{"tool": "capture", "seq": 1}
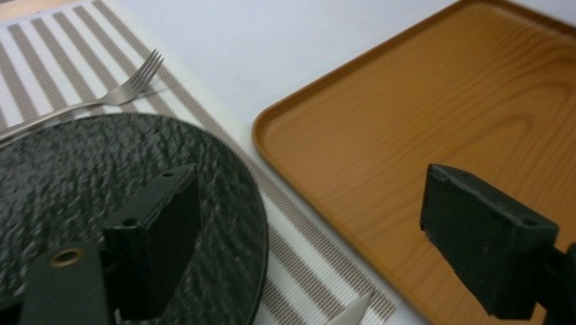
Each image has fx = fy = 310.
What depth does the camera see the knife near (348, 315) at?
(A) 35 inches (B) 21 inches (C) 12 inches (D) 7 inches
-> D
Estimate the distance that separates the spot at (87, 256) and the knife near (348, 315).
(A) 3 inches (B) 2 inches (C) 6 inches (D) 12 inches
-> C
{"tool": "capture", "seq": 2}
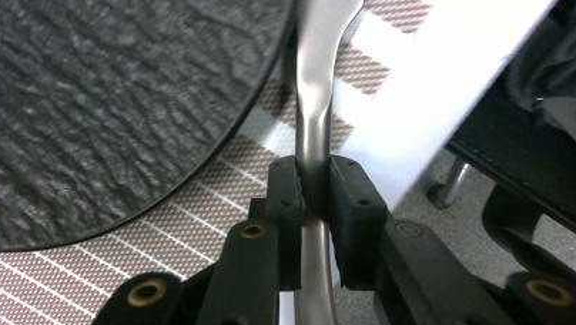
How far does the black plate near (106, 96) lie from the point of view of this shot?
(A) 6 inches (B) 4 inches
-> B
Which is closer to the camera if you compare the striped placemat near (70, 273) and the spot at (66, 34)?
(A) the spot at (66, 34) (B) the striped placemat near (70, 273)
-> A
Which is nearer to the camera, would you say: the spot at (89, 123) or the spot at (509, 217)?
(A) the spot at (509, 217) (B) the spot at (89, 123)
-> B
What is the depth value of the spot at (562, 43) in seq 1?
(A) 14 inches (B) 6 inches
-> A
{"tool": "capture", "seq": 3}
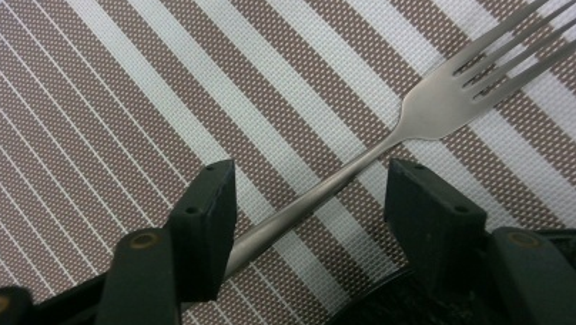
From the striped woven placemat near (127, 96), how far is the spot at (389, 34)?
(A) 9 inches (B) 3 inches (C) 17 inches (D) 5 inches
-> D
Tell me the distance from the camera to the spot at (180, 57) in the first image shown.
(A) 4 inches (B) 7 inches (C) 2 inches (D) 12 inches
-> D
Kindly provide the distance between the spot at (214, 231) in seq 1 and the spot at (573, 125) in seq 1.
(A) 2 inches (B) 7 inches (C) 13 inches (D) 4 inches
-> C
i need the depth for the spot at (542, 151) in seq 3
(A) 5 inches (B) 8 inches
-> A
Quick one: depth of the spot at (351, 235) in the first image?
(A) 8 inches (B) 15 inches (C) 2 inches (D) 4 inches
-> A
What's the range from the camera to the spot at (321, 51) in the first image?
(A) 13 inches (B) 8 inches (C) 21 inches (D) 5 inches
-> A
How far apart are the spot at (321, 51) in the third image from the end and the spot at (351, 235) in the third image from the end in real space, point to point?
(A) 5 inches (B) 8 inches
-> B
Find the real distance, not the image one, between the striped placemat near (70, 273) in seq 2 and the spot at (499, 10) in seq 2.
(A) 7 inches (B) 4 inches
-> A
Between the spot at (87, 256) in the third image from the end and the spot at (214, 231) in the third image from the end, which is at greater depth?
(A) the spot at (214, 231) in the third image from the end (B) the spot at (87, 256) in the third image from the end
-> A
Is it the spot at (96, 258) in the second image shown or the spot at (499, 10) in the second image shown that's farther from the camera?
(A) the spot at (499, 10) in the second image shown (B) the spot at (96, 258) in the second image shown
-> B
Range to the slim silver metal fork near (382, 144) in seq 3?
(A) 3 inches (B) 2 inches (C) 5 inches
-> C
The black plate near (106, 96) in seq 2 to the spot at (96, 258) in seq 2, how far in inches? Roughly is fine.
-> 3 inches
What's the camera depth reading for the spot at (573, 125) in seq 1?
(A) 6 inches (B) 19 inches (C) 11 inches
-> C
